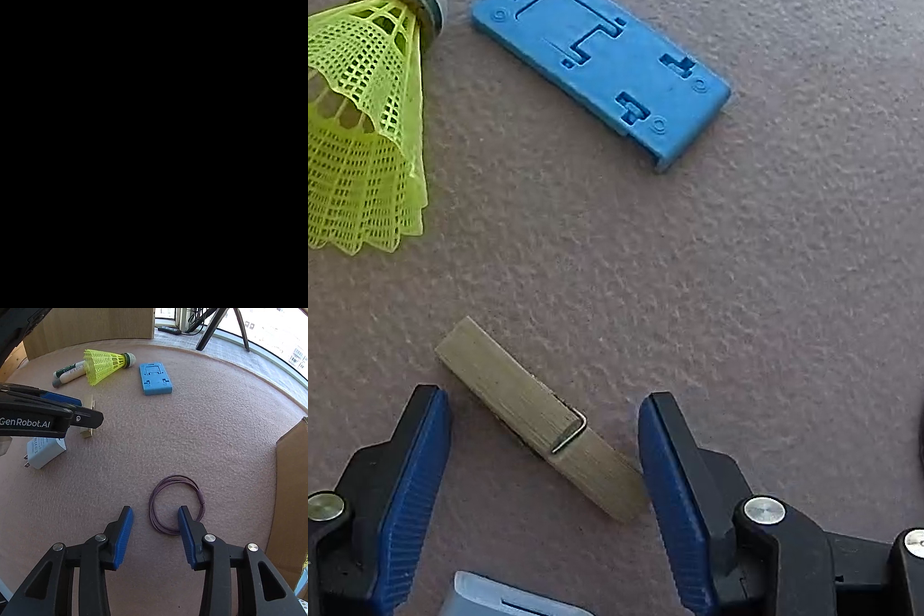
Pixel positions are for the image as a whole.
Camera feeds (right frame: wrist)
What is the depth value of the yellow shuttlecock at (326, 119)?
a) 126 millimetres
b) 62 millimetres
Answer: a) 126 millimetres
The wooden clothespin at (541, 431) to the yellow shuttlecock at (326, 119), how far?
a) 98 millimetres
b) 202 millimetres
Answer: a) 98 millimetres
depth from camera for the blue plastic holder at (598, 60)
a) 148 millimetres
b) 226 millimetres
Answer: a) 148 millimetres
